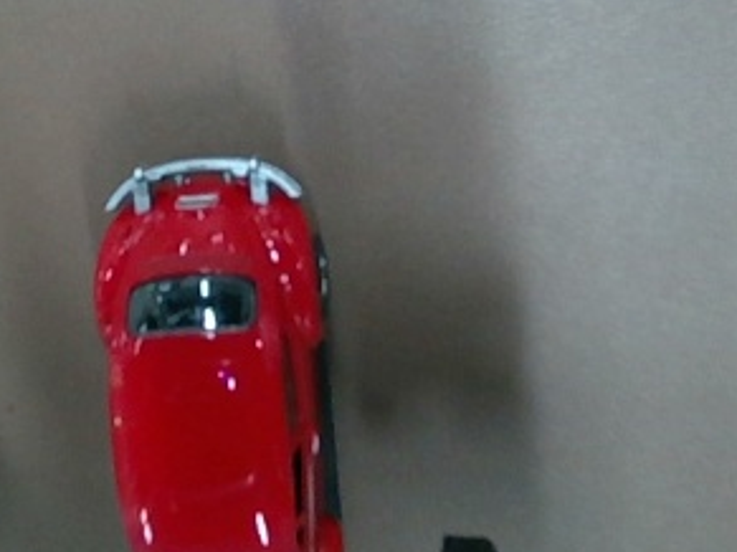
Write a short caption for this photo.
Red toy car on a plain greyish surface

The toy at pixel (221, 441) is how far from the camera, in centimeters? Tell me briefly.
18.4 cm from the camera.

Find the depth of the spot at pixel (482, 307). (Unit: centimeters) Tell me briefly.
I'd say 21.6 cm.

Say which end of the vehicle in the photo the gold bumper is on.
The bumper is silver, not gold, and it's on the end nearest the top of the photo.

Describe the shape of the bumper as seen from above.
A shallow curved arc

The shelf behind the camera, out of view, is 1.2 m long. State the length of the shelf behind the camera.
1.2 m

